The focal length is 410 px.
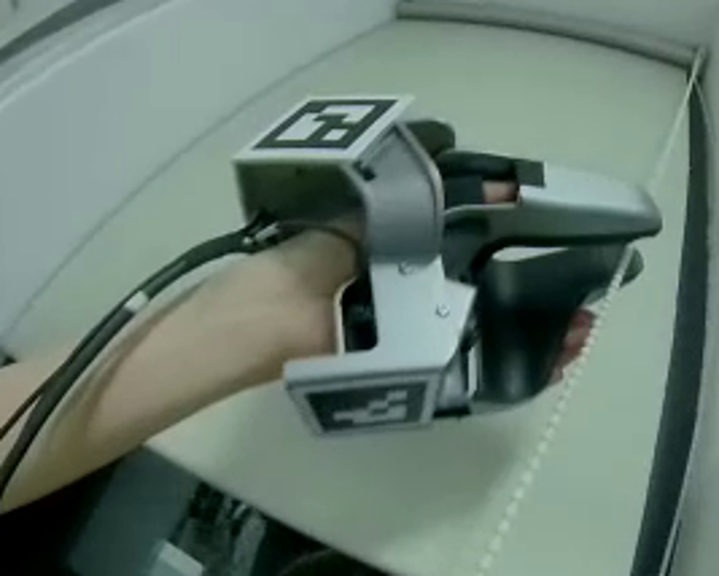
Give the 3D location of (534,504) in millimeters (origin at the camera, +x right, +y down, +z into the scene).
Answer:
(125, 153, 245)

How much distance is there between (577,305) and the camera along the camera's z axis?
18.8 cm

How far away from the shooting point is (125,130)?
59.8 centimetres

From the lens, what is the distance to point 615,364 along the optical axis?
30.6cm

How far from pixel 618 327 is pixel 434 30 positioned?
0.937 meters

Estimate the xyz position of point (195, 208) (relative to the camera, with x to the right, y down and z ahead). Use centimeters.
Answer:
(-21.9, -11.1, 56.2)

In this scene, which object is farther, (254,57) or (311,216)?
(254,57)

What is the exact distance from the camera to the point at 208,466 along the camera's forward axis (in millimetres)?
313

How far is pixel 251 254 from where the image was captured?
20.0cm

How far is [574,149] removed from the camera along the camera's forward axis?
533 mm

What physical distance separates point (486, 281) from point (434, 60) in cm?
77.1

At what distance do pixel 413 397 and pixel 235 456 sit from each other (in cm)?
22.9

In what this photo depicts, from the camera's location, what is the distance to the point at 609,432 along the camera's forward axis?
0.879 feet

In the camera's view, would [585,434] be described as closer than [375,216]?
No

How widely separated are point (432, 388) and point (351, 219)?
0.255 ft

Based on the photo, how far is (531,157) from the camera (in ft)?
1.723

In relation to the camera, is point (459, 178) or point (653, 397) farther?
point (653, 397)

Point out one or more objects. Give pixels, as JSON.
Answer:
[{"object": "bead chain", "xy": [534, 458]}]
